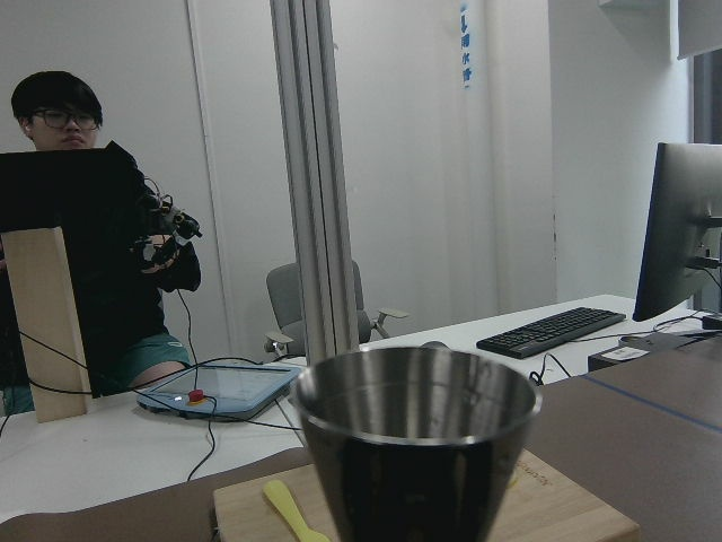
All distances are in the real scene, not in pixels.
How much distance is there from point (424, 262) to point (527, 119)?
922mm

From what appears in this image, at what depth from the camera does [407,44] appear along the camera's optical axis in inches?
107.84

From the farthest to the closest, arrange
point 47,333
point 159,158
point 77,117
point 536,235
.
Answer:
point 536,235 > point 159,158 > point 77,117 > point 47,333

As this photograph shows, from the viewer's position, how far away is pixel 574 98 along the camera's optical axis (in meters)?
2.372

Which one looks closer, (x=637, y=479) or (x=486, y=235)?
(x=637, y=479)

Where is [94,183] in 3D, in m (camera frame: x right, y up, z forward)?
(-0.544, 0.184, 1.065)

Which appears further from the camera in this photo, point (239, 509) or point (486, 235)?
point (486, 235)

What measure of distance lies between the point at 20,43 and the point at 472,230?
216.3 centimetres

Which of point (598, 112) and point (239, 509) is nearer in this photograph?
point (239, 509)

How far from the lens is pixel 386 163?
2773 millimetres

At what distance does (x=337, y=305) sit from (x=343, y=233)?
0.086 metres

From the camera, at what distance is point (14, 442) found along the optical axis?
1001 mm

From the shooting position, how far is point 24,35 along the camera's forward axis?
6.791 feet

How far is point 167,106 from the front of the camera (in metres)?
2.304

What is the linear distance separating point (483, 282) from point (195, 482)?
2.338 m

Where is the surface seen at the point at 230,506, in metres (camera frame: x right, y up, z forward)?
(-0.129, -0.228, 0.515)

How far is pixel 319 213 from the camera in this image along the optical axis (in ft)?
1.975

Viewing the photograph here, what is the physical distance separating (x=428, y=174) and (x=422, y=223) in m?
0.267

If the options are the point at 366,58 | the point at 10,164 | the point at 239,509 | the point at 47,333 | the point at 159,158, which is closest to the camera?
the point at 239,509

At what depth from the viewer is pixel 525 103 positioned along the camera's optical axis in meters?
2.422

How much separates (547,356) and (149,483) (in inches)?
34.26

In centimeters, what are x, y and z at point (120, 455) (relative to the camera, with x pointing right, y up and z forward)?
(-41.9, -31.5, 91.0)

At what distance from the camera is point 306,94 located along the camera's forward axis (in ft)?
1.901
